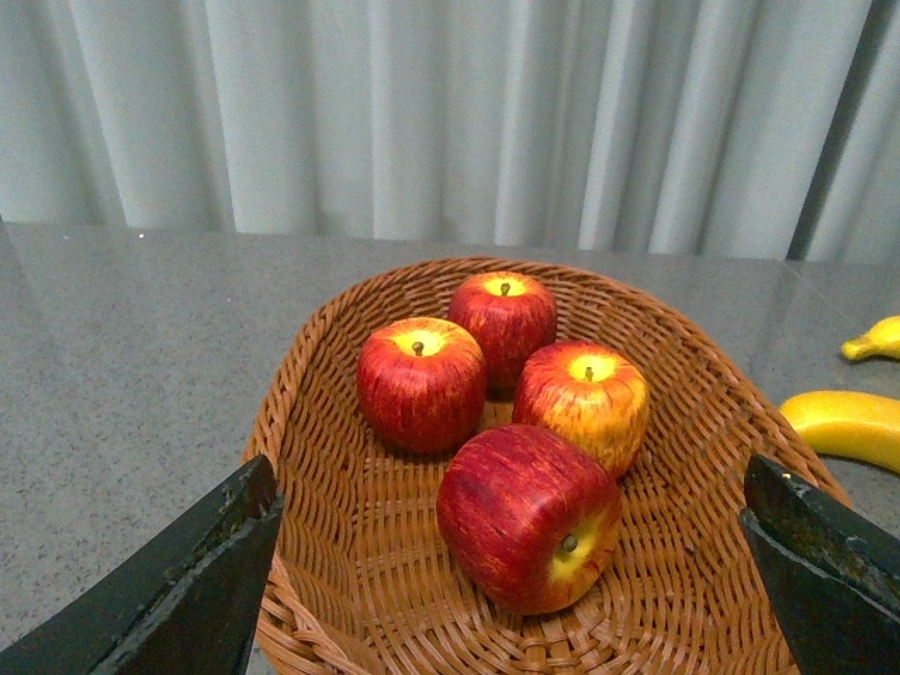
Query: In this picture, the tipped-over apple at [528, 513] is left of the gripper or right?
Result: Right.
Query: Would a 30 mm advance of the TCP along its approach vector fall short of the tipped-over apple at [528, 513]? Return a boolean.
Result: True
